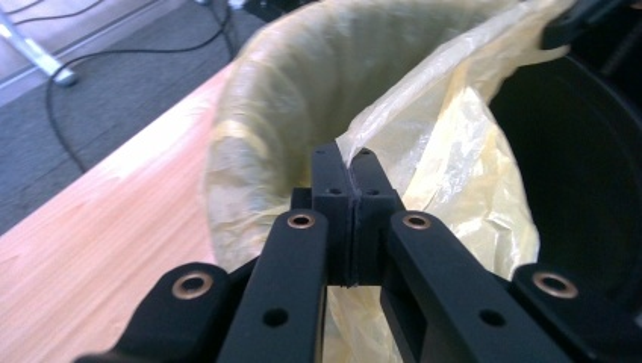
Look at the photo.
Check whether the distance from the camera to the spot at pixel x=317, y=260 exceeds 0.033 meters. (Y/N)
Y
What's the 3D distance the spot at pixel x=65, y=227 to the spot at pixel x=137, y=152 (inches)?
approximately 5.3 inches
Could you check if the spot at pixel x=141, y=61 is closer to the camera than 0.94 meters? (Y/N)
N
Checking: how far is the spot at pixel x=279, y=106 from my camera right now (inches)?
approximately 9.0 inches
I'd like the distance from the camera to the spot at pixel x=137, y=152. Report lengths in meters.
approximately 0.483 meters
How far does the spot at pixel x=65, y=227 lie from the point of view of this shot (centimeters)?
approximately 42.1 centimeters
